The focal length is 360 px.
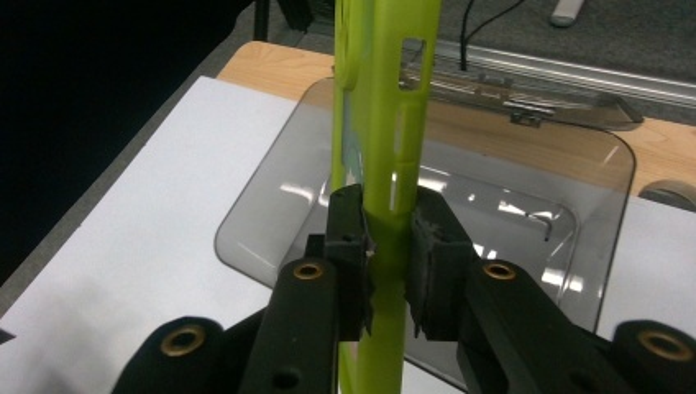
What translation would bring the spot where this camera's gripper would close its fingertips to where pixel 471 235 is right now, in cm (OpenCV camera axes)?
(9.7, 2.7, 19.1)

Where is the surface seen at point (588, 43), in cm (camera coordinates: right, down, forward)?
(76.0, -48.2, 111.6)

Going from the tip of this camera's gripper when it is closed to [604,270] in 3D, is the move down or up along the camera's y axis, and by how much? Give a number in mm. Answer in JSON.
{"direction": "down", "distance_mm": 32}

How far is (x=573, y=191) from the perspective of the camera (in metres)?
0.298

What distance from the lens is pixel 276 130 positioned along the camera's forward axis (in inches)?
16.46

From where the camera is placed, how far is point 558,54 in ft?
3.700

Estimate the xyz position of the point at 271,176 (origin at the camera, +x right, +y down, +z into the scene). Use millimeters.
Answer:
(-60, -16, 284)

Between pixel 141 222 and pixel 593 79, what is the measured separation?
3.935 feet

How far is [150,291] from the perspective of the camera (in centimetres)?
36.3

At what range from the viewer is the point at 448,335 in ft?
0.259

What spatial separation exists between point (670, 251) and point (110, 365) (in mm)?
484

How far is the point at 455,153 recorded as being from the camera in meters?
0.343

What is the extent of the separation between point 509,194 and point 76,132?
3.457ft

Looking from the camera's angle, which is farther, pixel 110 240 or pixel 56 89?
pixel 56 89

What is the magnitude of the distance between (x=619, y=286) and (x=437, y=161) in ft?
0.565

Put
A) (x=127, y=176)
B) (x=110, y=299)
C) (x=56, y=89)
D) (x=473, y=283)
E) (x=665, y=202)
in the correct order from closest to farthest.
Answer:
1. (x=473, y=283)
2. (x=665, y=202)
3. (x=110, y=299)
4. (x=127, y=176)
5. (x=56, y=89)

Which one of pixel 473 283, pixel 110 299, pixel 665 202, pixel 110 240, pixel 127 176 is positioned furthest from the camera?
pixel 127 176

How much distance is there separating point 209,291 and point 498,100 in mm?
303

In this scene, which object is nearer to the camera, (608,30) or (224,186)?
(224,186)

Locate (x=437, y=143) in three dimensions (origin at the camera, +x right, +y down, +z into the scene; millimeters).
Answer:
(89, -52, 353)

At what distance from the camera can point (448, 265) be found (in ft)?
0.244

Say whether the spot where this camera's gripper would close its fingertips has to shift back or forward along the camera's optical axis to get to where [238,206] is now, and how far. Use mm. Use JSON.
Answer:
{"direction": "forward", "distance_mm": 149}

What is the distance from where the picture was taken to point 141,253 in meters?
0.388

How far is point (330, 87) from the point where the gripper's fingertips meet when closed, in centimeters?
21.5

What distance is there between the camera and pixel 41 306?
0.391m

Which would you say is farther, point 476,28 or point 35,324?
point 476,28

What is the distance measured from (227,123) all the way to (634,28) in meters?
1.294
